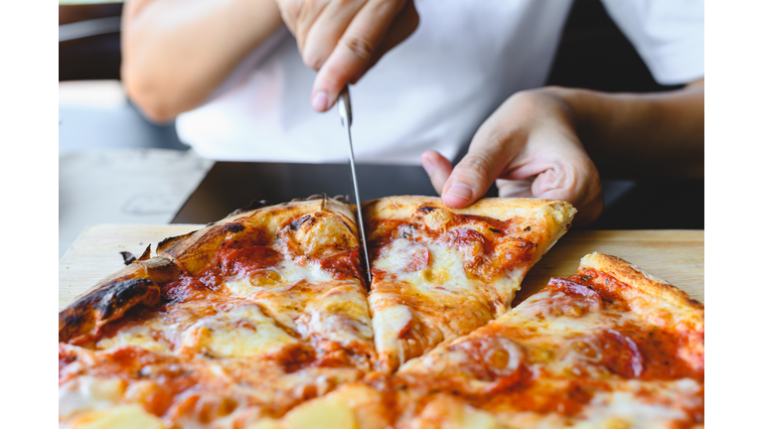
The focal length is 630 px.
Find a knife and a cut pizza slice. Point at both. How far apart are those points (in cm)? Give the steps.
Knife: pixel (347, 123), depth ~ 43.2 cm
Cut pizza slice: pixel (449, 265), depth ~ 38.0 cm
Difference in the image plane ~ 11.3 cm
Depth difference = 43.2 - 38.0 = 5.2 cm
Distance = sqrt(difference in the image plane**2 + depth difference**2) = sqrt(11.3**2 + 5.2**2) = 12.4 cm
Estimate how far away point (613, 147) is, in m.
0.600
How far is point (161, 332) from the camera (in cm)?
31.2
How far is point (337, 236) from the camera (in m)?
0.394
